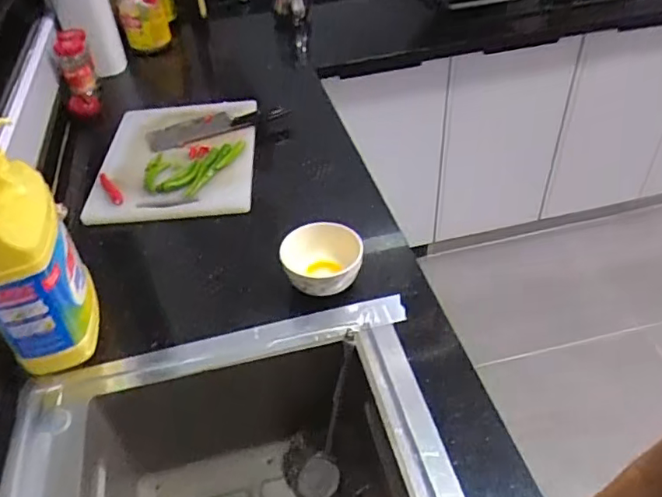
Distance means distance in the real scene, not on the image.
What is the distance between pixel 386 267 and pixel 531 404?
56.4cm

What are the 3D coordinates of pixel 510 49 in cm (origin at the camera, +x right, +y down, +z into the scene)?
(50.1, -55.4, 158.4)

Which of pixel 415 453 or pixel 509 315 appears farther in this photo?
pixel 509 315

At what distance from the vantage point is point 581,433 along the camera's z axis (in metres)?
1.441

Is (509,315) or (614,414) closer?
(614,414)

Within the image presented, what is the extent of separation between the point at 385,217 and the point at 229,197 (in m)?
0.415

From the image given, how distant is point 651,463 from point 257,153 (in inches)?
40.16

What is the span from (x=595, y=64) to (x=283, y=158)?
3.454 feet

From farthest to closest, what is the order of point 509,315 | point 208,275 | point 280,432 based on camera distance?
point 509,315 > point 208,275 > point 280,432

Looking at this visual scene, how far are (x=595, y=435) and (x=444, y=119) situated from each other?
40.17 inches

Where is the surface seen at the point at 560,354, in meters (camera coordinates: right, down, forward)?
(0.693, 0.321, 1.707)

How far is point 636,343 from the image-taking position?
168.4cm

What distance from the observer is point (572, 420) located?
4.830 feet

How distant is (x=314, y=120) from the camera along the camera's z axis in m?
1.138

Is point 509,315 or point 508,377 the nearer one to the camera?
point 508,377

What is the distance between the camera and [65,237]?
72.8 centimetres

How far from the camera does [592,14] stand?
1.619 meters

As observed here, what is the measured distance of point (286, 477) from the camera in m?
0.843

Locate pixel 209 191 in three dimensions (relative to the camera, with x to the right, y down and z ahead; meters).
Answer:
(-0.224, -0.105, 1.036)

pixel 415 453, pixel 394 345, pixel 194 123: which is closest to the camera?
pixel 415 453

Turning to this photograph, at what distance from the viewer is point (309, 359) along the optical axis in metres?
0.783

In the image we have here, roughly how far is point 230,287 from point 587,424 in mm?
1035

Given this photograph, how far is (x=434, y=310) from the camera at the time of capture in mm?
821
